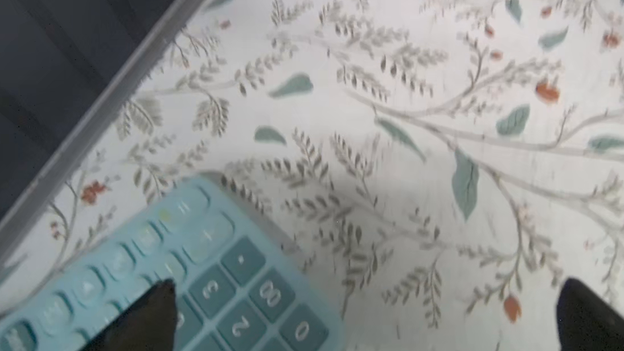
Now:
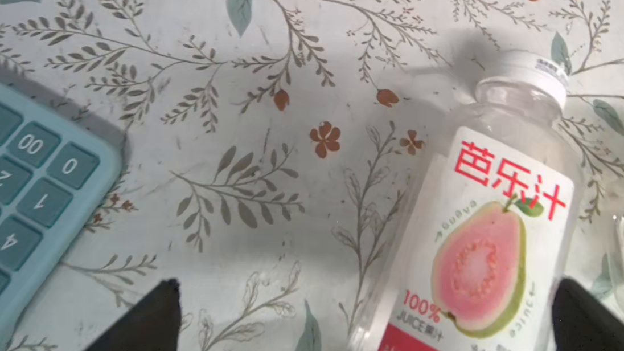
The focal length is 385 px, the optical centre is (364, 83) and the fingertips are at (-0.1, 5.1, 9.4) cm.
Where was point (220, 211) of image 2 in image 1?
out of view
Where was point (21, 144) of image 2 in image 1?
[262, 291]
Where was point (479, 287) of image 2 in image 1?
out of view
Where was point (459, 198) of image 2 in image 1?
out of view
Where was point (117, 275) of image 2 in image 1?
out of view
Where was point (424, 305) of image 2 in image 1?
out of view
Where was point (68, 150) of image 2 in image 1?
[301, 311]
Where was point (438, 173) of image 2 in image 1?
out of view
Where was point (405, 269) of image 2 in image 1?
out of view
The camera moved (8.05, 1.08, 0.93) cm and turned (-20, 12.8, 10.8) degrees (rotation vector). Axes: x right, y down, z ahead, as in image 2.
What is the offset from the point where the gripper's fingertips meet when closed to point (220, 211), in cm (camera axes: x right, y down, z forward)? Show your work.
Same point in image 1: out of view, so can't triangulate
Depth ≈ 18.6 cm
Right of the camera ≈ -7.0 cm
Down from the camera ≈ 5.8 cm
From the fingertips = (right, down, depth) - fingertips = (-7.0, 5.8, 18.6) - (-0.1, 5.1, 9.4) = (-6.9, 0.7, 9.2) cm
Between the fingers? no
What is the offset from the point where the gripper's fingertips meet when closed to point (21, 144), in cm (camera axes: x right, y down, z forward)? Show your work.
Same point in image 1: (262, 291)
Lens distortion: small
Without the rotation = (262, 291) rotated by (20, -12.8, -10.8) degrees = (210, 170)
Disparity in x = 210 - 21 = 189 px
Pixels from centre = 210 - 364 = -154 px
Depth = (focal length × move right - pixels from centre × move ahead) / disparity = (385 × 8.05 - (-154) × 0.93) / 189 = (3099.25 - (-143.22)) / 189 = 3242.47 / 189 = 17.2 cm
Right of the camera ≈ -15.4 cm
Down from the camera ≈ 2.5 cm
From the fingertips = (right, down, depth) - fingertips = (-15.4, 2.5, 17.2) - (-0.1, 5.1, 9.4) = (-15.3, -2.6, 7.8) cm
Between the fingers? no
